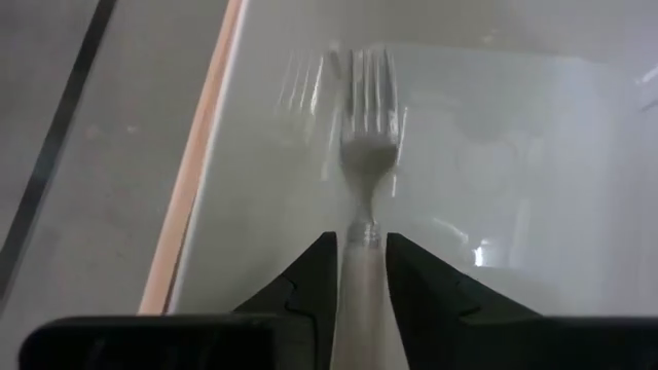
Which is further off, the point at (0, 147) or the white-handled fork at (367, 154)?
The more distant is the point at (0, 147).
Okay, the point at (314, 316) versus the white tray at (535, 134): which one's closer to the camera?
The nearer one is the point at (314, 316).
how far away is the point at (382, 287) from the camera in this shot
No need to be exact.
Roughly 12 centimetres from the viewpoint.
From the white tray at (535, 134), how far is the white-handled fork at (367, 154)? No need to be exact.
Best guess: 6 centimetres.
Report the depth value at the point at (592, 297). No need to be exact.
11 centimetres, roughly.
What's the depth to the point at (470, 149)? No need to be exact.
Maybe 12 centimetres.
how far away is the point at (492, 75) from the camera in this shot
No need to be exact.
Approximately 13 centimetres.
